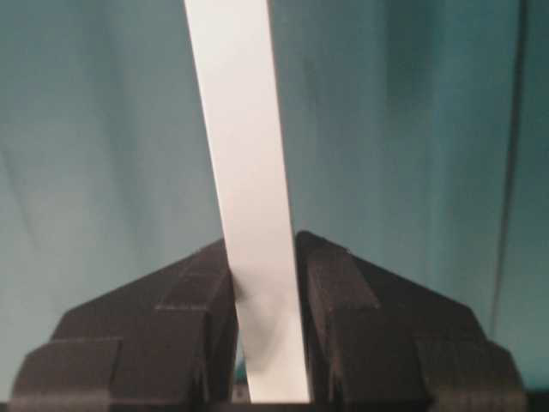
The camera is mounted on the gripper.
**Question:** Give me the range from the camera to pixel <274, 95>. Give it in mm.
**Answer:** 107mm

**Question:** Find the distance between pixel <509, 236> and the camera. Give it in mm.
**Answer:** 392mm

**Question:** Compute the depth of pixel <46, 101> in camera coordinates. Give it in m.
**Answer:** 0.352m

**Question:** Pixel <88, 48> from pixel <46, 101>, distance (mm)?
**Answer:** 45mm

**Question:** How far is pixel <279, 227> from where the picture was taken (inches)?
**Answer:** 4.6in

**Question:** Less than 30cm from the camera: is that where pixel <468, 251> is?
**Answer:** no

